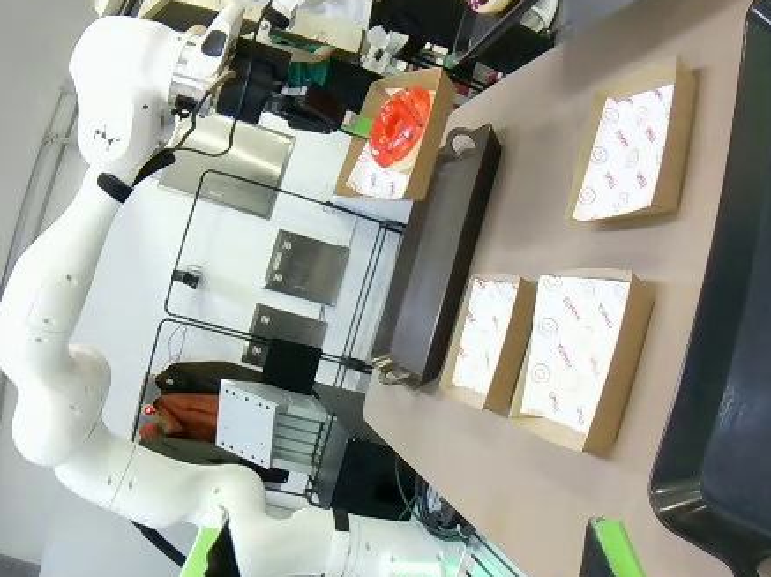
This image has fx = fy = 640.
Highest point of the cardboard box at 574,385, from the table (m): 0.030
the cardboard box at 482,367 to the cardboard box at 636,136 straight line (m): 0.305
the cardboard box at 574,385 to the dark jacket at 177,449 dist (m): 3.557
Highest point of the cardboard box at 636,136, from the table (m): 0.024
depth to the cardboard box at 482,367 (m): 0.704
